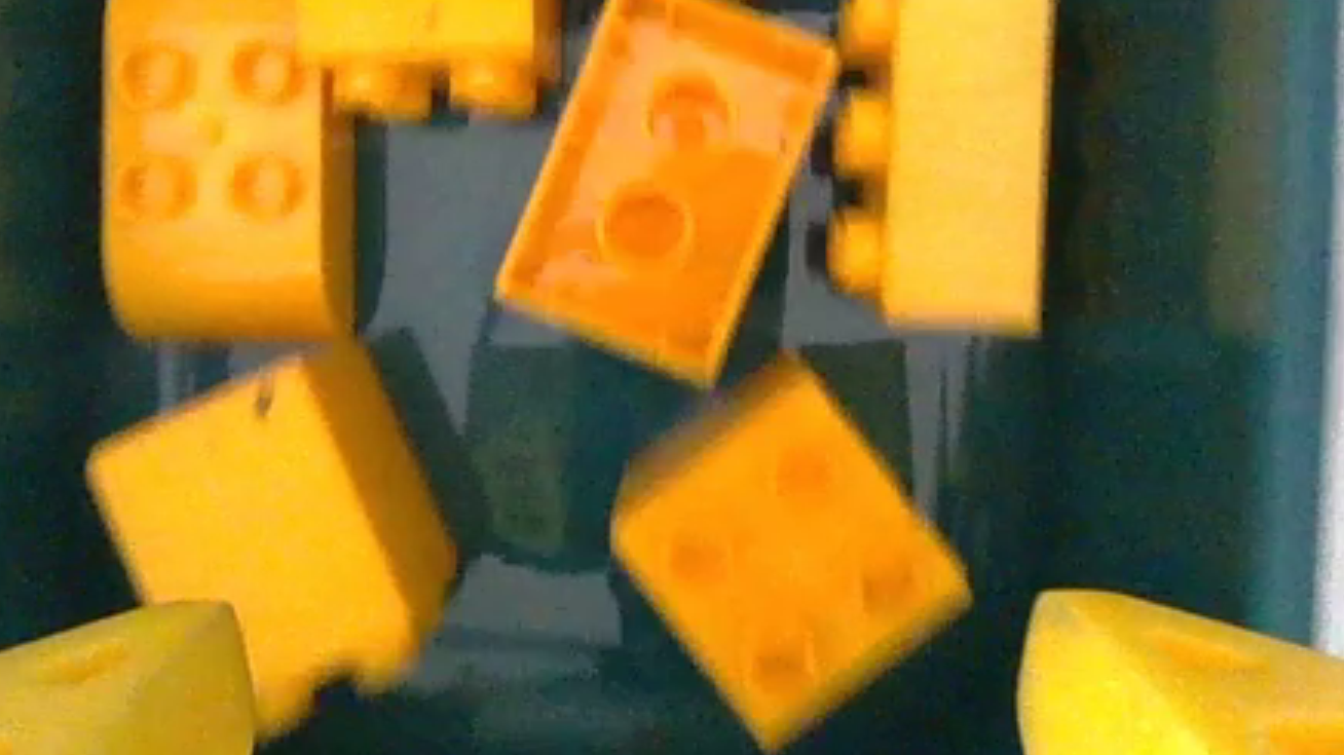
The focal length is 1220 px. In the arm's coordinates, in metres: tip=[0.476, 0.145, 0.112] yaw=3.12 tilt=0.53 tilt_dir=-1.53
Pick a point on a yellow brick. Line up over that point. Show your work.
Yellow brick: pixel (762, 531)
Going straight down, the gripper lands at: (649, 523)
Error right in the picture ~ 0.014 m
Error up in the picture ~ -0.002 m
Picture right, in the arm's axes = (cos(yaw), sin(yaw)) = (cos(3.12), sin(3.12)) = (-1.000, 0.022)
Picture up, in the arm's axes = (-sin(yaw), cos(yaw)) = (-0.022, -1.000)
Move = error right * picture right + error up * picture up = 0.014 * (-1.000, 0.022) + (-0.002) * (-0.022, -1.000) = (-0.014, 0.002) m
New position = tip + move = (0.476, 0.145) + (-0.014, 0.002) = (0.462, 0.147) m
Length of the move = sqrt((-0.014)**2 + 0.002**2) = 0.014 m
Lined up already (within 0.02 m)? 0.014 < 0.02, so yes
